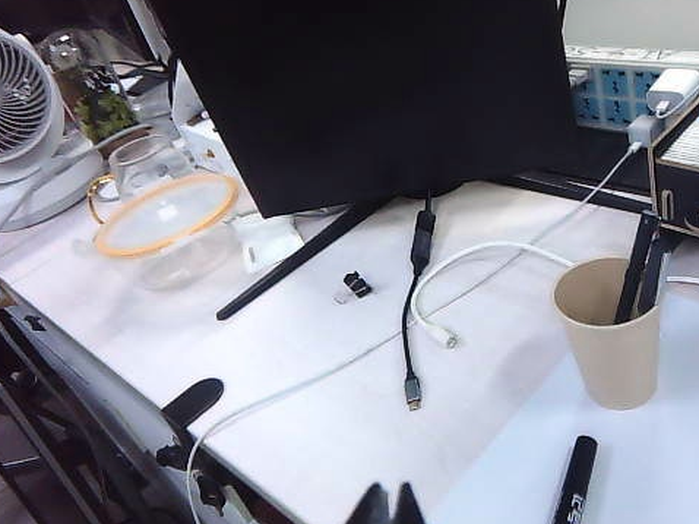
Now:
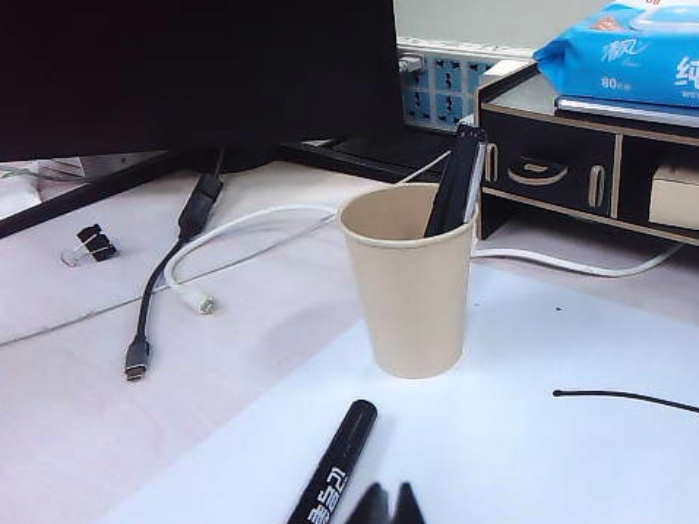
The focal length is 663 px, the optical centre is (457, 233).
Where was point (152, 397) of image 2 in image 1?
[431, 424]
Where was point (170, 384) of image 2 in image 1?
[440, 413]
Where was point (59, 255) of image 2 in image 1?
[332, 296]
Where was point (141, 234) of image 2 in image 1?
[384, 270]
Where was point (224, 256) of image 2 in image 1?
[451, 289]
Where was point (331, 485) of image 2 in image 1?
[574, 508]
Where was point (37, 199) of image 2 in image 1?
[299, 240]
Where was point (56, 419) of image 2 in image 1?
[371, 443]
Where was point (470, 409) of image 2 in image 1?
[668, 438]
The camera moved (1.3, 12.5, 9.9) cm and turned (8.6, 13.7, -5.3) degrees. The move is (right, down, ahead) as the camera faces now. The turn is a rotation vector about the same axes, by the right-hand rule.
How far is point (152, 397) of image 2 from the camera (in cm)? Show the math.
In image 1: (431, 424)
Lens distortion: small
Corrected for the turn = (431, 424) rotated by (-8.6, -13.7, 5.3) degrees = (236, 538)
Disparity in y = 538 - 397 = 141 px
Pixels from centre = 538 - 233 = 305 px
Depth = (focal length * move down - pixels from centre * move ahead) / disparity = (663 * 12.5 - 305 * 9.9) / 141 = (8287.5 - 3019.5) / 141 = 5268 / 141 = 37.4 cm
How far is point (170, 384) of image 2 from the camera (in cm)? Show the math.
In image 1: (440, 413)
Lens distortion: small
Corrected for the turn = (440, 413) rotated by (-8.6, -13.7, 5.3) degrees = (248, 525)
Disparity in y = 525 - 384 = 141 px
Pixels from centre = 525 - 233 = 292 px
Depth = (focal length * move down - pixels from centre * move ahead) / disparity = (663 * 12.5 - 292 * 9.9) / 141 = (8287.5 - 2890.8) / 141 = 5396.7 / 141 = 38.3 cm
